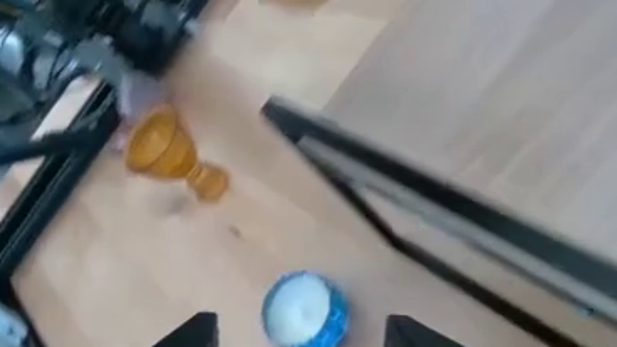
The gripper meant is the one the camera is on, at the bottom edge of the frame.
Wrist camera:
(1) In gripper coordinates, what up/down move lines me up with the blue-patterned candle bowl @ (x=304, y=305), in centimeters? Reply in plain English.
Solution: For the arm to point straight at the blue-patterned candle bowl @ (x=304, y=305), its up/down shift in the end effector's frame is 12.6 centimeters down.
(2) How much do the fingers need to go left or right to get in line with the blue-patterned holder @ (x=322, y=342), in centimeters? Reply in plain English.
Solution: Measured sideways from the fingers, the position of the blue-patterned holder @ (x=322, y=342) is 3.6 centimeters to the right.
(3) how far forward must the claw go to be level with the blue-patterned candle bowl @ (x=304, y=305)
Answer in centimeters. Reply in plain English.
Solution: The along-axis distance from the fingertips to the blue-patterned candle bowl @ (x=304, y=305) works out to 26.2 centimeters.
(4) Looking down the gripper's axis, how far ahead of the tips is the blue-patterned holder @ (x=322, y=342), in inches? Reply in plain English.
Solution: The approach depth from the fingertips to the blue-patterned holder @ (x=322, y=342) is about 9.4 inches.
